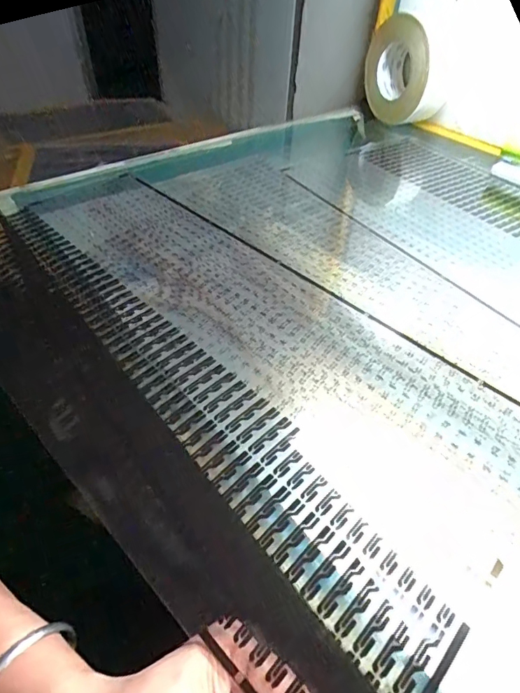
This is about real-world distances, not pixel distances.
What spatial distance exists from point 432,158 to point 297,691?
25.40 inches

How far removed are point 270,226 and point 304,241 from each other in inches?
1.56

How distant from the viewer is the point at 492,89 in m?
0.640

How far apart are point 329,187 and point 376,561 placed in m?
0.690

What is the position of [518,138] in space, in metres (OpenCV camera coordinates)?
(0.313, -0.251, 0.527)

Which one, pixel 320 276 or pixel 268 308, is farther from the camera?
pixel 320 276

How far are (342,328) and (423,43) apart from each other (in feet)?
1.556

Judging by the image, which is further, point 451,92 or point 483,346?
point 451,92

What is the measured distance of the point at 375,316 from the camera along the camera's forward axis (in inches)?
13.75

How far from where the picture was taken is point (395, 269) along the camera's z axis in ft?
1.294

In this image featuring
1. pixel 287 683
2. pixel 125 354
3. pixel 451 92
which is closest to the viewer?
pixel 287 683

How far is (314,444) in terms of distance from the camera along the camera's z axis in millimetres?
261

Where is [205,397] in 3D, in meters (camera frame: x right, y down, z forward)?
(-0.035, 0.032, 0.278)

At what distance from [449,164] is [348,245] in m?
0.321

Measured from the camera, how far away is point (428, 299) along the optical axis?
0.370 m

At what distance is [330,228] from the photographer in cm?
43.2

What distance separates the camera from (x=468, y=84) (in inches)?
24.54

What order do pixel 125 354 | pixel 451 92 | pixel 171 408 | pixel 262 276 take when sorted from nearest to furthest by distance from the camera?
pixel 171 408, pixel 125 354, pixel 262 276, pixel 451 92

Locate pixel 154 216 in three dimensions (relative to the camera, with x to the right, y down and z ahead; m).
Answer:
(-0.100, -0.123, 0.411)

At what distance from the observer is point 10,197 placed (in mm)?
419

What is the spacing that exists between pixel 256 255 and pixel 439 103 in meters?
0.434

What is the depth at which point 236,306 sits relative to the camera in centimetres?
34.1

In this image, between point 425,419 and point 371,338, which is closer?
point 425,419
